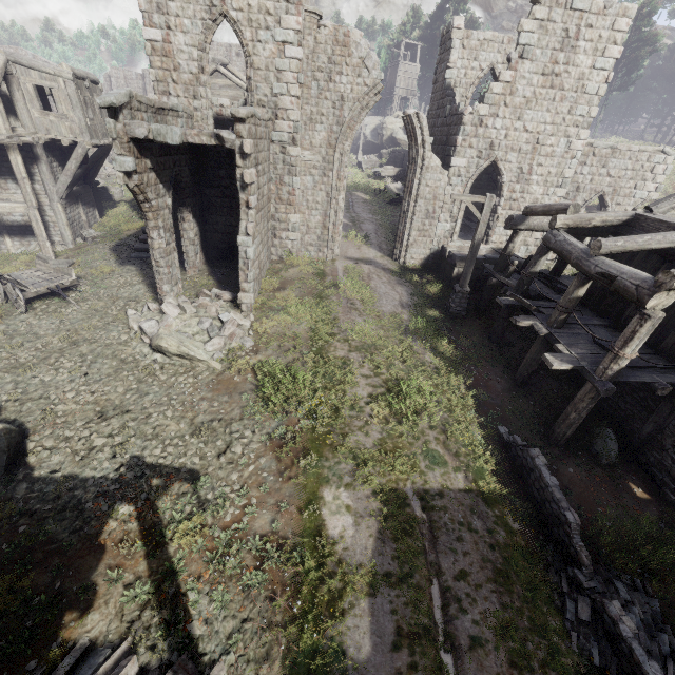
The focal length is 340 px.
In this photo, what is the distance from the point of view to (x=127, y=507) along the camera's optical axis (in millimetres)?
6922

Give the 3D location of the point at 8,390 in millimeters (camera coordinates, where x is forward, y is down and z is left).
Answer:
(9312, 1470, 9065)

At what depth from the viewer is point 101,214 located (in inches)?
961

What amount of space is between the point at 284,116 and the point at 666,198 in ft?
45.3

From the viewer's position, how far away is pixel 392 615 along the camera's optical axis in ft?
18.9

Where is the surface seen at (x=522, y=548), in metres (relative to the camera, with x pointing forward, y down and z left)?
(6.91, 4.33, -3.79)

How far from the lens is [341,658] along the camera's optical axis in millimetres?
5270

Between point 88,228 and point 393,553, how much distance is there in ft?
79.3

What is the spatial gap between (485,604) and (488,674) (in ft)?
3.07

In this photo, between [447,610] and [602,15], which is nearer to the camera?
[447,610]

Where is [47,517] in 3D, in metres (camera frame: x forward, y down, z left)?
(6.68, 3.56, 5.73)

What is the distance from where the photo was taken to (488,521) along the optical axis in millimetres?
7250

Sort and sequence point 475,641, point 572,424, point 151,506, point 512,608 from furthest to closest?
point 572,424 > point 151,506 > point 512,608 > point 475,641

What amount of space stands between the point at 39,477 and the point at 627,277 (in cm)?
1365

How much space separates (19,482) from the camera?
7.21m

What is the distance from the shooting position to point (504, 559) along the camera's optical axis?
21.9ft

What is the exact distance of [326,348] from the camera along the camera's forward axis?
11711mm

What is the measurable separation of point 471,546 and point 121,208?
29.1 meters

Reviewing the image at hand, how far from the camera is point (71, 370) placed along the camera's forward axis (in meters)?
9.98

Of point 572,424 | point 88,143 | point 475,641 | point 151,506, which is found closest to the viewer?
point 475,641

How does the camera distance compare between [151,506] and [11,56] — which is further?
[11,56]

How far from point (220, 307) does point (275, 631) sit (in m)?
10.1

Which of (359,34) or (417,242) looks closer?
(359,34)
